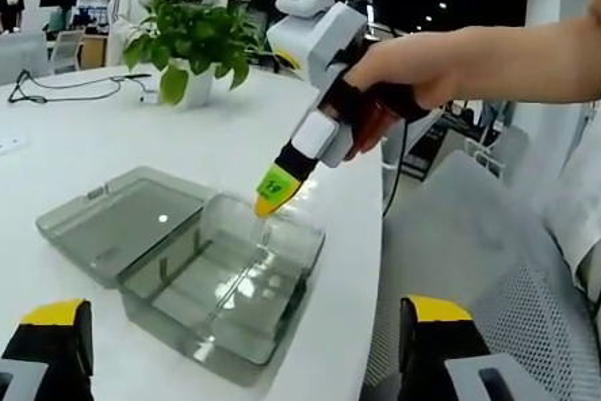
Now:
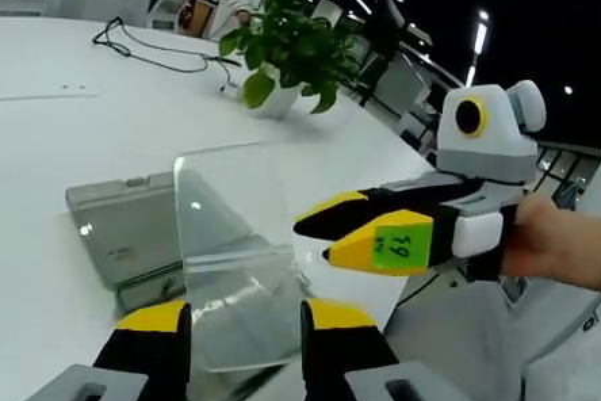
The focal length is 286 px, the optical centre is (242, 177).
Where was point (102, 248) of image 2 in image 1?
[88, 257]
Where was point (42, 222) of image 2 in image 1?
[24, 263]
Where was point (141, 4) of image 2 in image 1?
[39, 57]
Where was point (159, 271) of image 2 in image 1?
[149, 254]
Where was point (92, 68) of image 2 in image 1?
[17, 123]
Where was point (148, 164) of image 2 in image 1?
[100, 180]
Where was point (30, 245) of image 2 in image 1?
[21, 288]
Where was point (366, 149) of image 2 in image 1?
[294, 105]
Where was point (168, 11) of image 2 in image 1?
[65, 56]
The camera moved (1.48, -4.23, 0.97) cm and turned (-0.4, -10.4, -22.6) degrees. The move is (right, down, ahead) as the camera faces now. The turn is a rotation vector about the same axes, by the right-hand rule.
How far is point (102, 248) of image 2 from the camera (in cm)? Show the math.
Match in image 1: (88, 257)
Lens distortion: too large to triangulate
Depth ≈ 21.3 cm
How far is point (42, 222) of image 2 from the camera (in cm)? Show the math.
Match in image 1: (24, 263)
Lens distortion: too large to triangulate
Depth ≈ 22.5 cm
